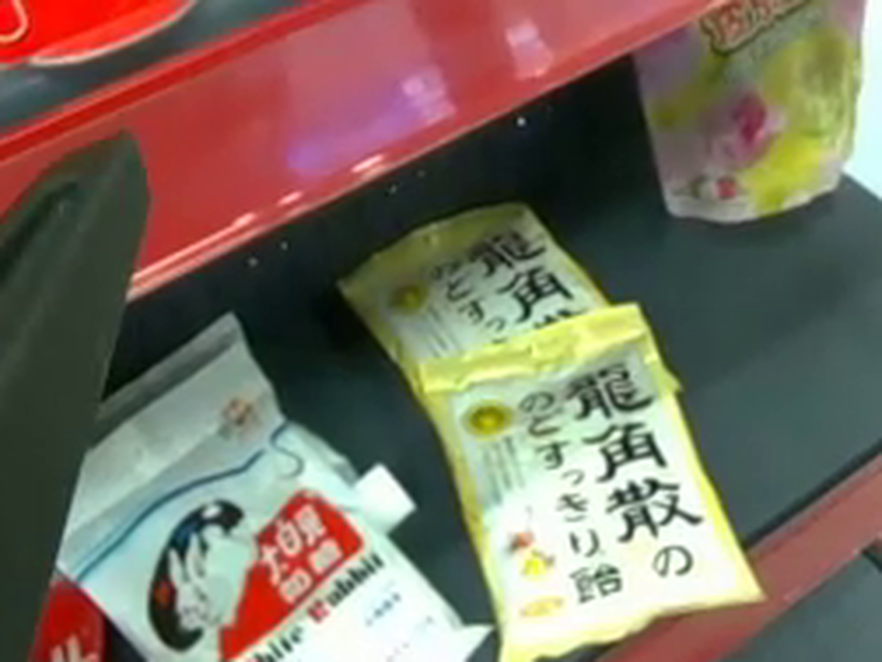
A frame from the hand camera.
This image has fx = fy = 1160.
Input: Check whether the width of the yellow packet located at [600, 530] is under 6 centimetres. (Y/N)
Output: N.
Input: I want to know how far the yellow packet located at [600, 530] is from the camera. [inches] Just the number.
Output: 23
